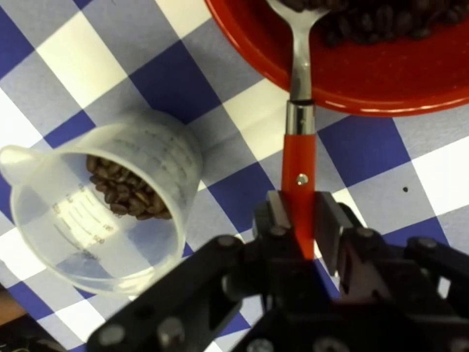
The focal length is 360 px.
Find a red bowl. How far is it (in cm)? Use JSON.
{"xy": [404, 77], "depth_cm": 16.7}
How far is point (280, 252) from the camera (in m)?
0.12
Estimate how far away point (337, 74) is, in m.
0.17
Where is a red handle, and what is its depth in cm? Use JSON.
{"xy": [300, 143], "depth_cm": 15.9}
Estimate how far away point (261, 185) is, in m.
0.24
